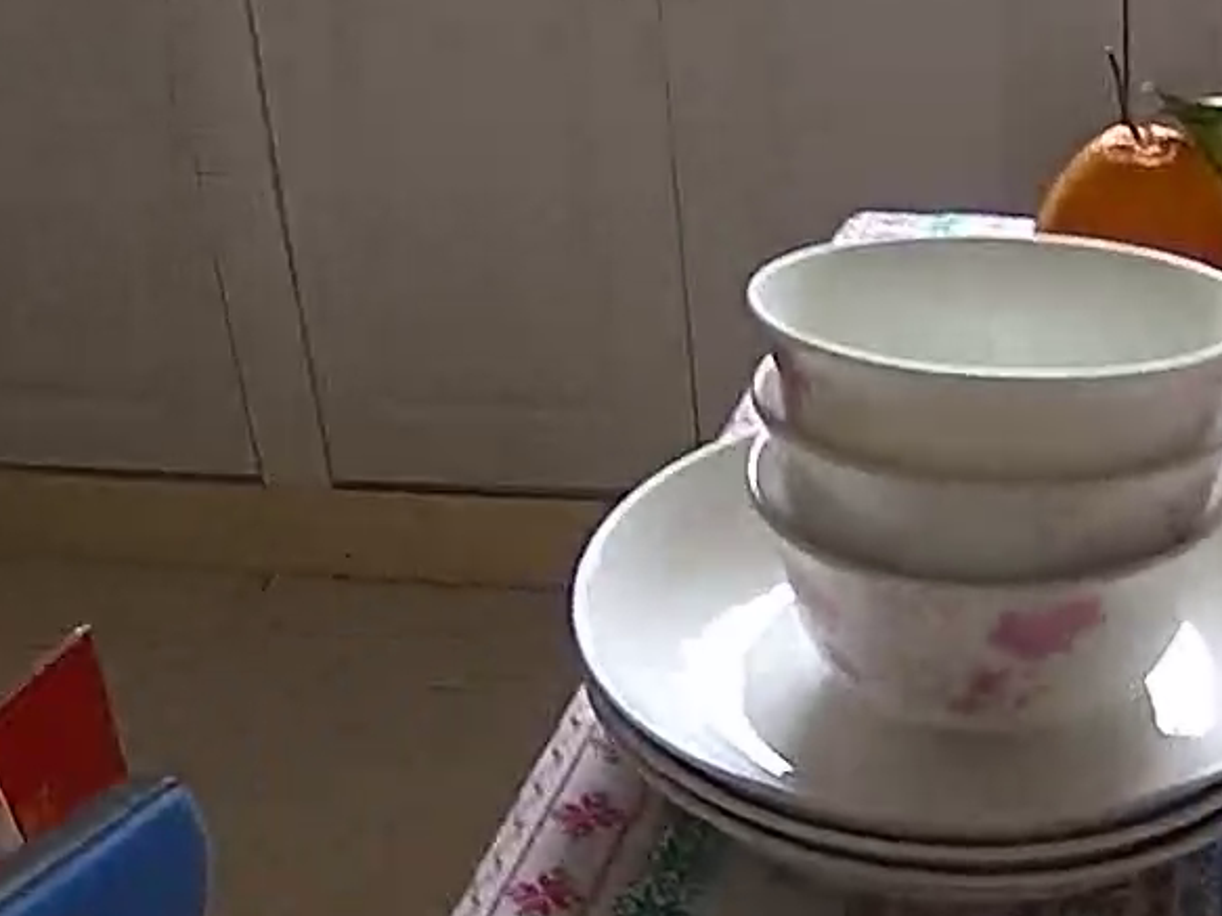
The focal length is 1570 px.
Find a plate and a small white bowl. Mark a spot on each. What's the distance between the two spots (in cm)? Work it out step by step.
Plate: pixel (690, 638), depth ≈ 37.1 cm
Small white bowl: pixel (912, 522), depth ≈ 30.2 cm
Gap across the image ≈ 5.5 cm
Depth gap = 37.1 − 30.2 = 6.9 cm
Straight-line distance = √(gap across the image² + depth gap²) = √(5.5² + 6.9²) = 8.8 cm
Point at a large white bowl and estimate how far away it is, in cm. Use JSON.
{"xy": [1005, 409], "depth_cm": 28.7}
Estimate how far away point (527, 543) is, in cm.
148.6
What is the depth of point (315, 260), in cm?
140.2
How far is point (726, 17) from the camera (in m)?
1.222
